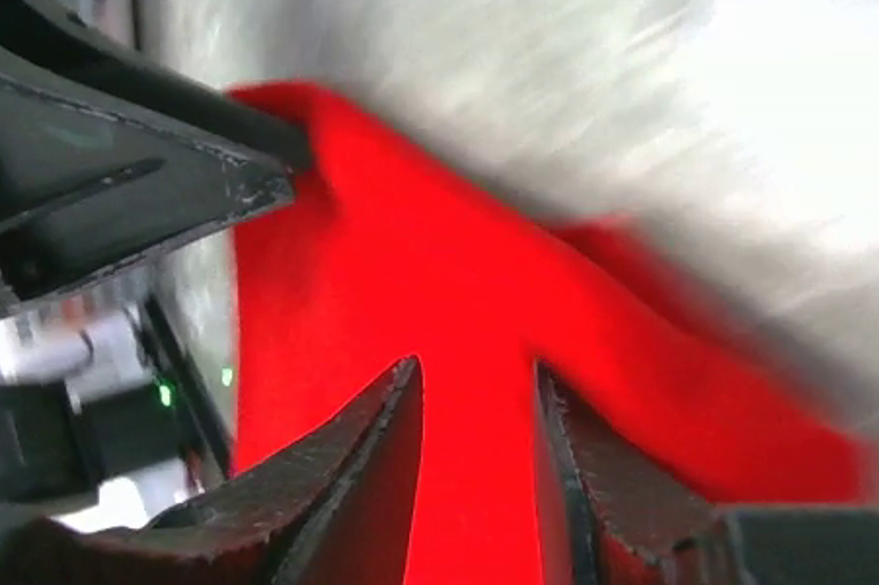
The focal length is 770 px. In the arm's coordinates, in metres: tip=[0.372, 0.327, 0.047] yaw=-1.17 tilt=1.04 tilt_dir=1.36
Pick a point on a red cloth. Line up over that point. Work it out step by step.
Red cloth: at (390, 264)
Where the gripper would land: (530, 358)
Error right in the image: about -0.069 m
Error up in the image: about 0.000 m
Image right, in the arm's axes = (cos(yaw), sin(yaw)) = (cos(-1.17), sin(-1.17)) = (0.390, -0.921)
Image up, in the arm's axes = (-sin(yaw), cos(yaw)) = (0.921, 0.390)
Move = error right * image right + error up * image up = -0.069 * (0.390, -0.921) + 0.000 * (0.921, 0.390) = (-0.027, 0.064) m
Goal = tip + move = (0.372, 0.327) + (-0.027, 0.064) = (0.345, 0.391) m
Length of the move = sqrt((-0.027)^2 + 0.064^2) = 0.069 m
Lined up before moving (within 0.02 m)? 0.069 >= 0.02, so no
